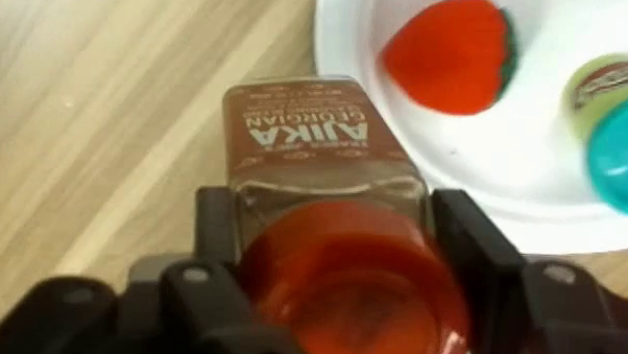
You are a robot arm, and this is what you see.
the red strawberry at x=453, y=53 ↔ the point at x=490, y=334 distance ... 18.5 centimetres
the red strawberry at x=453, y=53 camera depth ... 31.1 centimetres
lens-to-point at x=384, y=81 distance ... 32.3 centimetres
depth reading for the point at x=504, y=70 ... 31.7 centimetres
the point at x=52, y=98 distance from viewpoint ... 33.2 centimetres
